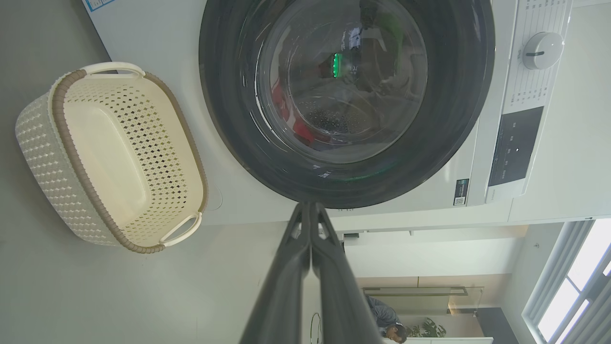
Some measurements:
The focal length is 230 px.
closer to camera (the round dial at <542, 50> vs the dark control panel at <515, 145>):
The round dial
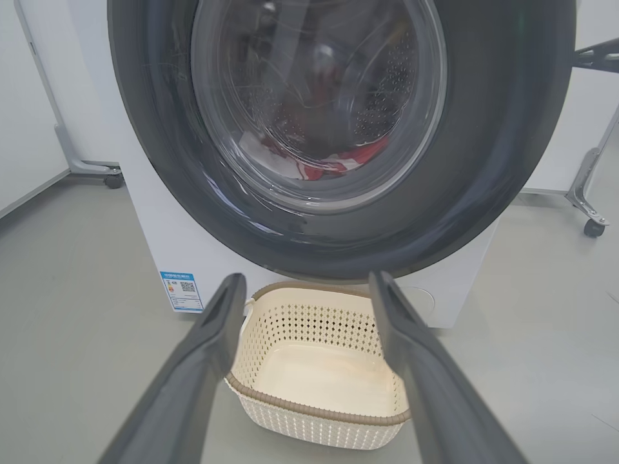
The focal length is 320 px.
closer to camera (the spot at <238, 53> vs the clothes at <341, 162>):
The spot at <238, 53>
